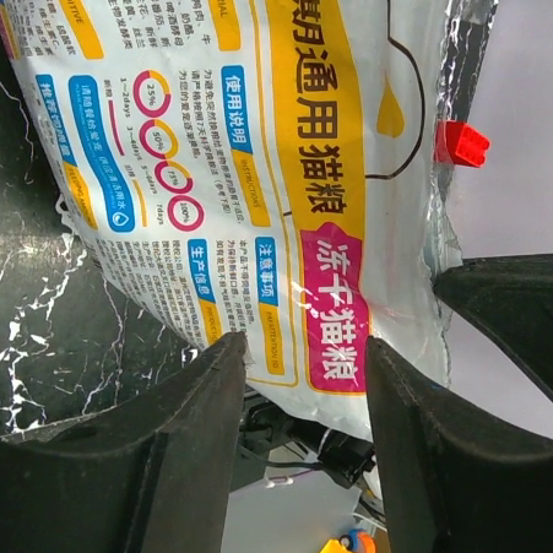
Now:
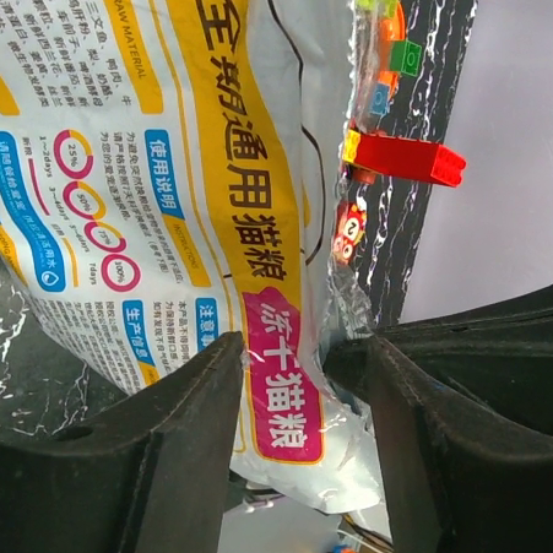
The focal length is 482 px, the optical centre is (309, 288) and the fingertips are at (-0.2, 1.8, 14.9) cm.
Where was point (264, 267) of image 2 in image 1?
[323, 203]
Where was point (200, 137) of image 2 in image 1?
[273, 72]
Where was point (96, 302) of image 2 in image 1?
[163, 241]
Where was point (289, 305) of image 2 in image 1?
[349, 238]
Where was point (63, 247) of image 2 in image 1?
[132, 189]
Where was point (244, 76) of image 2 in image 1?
[326, 3]
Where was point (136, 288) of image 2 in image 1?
[200, 228]
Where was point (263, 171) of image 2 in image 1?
[331, 101]
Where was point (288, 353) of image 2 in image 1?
[342, 290]
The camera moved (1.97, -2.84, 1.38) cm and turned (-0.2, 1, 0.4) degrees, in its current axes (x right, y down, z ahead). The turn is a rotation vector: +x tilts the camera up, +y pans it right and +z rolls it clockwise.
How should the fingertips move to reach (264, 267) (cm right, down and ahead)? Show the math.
In image 1: (323, 203)
Lens distortion: small
Without the rotation = (323, 203) rotated by (0.2, -1, -0.4) degrees = (314, 201)
Parallax in y = 201 − 267 = -66 px
Pixels from centre = 201 − 288 = -87 px
Depth = (focal length × move down − pixels from centre × move ahead) / parallax = (482 × (-2.84) − (-87) × 1.38) / (-66) = (-1368.88 − (-120.06)) / (-66) = -1248.82 / (-66) = 18.9 cm
Right of the camera = (x − centre x) × depth / focal length = (264 − 309) × 18.9 / 482 = -1.8 cm
Down from the camera = (y − centre y) × depth / focal length = (267 − 288) × 18.9 / 482 = -0.8 cm
From the fingertips = (right, down, depth) − fingertips = (-1.8, -0.8, 18.9) − (-0.2, 1.8, 14.9) = (-1.6, -2.6, 4.0) cm
Would the fingertips close on that exact spot? no
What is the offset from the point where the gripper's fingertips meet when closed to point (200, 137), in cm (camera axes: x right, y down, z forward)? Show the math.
In image 1: (273, 72)
Lens distortion: small
Without the rotation = (273, 72) rotated by (0.2, -1, -0.4) degrees = (263, 70)
Parallax in y = 70 − 137 = -67 px
Pixels from centre = 70 − 288 = -218 px
Depth = (focal length × move down − pixels from centre × move ahead) / parallax = (482 × (-2.84) − (-218) × 1.38) / (-67) = (-1368.88 − (-300.84)) / (-67) = -1068.04 / (-67) = 15.9 cm
Right of the camera = (x − centre x) × depth / focal length = (200 − 309) × 15.9 / 482 = -3.6 cm
Down from the camera = (y − centre y) × depth / focal length = (137 − 288) × 15.9 / 482 = -5.0 cm
From the fingertips = (right, down, depth) − fingertips = (-3.6, -5.0, 15.9) − (-0.2, 1.8, 14.9) = (-3.4, -6.8, 1.0) cm
Would the fingertips close on that exact spot? no
